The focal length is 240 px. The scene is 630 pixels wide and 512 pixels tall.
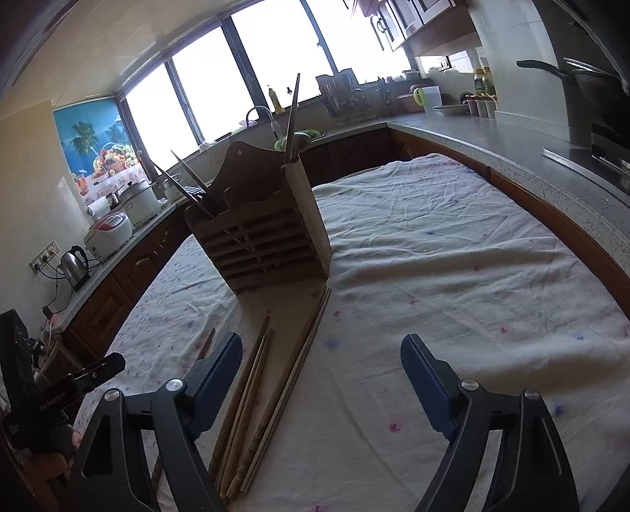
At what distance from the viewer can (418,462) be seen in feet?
0.348

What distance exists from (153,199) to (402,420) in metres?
1.862

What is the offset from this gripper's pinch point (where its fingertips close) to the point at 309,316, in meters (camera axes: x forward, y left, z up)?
(0.116, 0.012, -0.010)

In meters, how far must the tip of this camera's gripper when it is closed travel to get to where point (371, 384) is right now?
0.072

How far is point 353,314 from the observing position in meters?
0.229

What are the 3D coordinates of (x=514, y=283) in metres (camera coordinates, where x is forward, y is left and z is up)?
(0.177, -0.185, -0.013)

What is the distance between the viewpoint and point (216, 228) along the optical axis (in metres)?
0.263

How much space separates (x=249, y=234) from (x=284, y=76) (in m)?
1.937

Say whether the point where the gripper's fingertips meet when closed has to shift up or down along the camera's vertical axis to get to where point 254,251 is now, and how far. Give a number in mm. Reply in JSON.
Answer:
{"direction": "up", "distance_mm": 58}

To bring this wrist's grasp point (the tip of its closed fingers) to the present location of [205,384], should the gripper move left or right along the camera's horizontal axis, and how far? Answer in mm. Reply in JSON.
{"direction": "left", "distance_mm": 43}

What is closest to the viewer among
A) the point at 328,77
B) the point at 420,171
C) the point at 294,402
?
the point at 294,402

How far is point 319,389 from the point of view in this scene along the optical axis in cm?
17.7

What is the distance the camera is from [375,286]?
24.9 centimetres

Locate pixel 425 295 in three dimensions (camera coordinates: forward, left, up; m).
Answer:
(0.215, -0.099, -0.024)

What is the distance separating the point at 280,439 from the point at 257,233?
0.207 metres

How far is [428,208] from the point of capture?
0.335 m

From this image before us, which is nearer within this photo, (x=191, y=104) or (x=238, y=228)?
(x=238, y=228)

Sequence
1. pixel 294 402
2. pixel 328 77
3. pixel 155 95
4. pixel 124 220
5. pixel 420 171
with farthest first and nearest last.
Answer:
pixel 155 95 → pixel 328 77 → pixel 124 220 → pixel 420 171 → pixel 294 402

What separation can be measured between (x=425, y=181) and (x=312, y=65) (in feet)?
5.804

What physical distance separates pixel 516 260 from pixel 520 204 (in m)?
0.164

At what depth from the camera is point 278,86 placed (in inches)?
58.81

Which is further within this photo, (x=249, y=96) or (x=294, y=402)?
(x=249, y=96)

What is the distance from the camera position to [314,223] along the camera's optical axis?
275mm

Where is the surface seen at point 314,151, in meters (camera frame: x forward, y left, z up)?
(1.201, 0.031, 0.642)

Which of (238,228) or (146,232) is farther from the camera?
(146,232)

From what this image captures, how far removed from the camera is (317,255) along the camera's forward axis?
0.888 feet

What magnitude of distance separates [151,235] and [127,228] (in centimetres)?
16.2
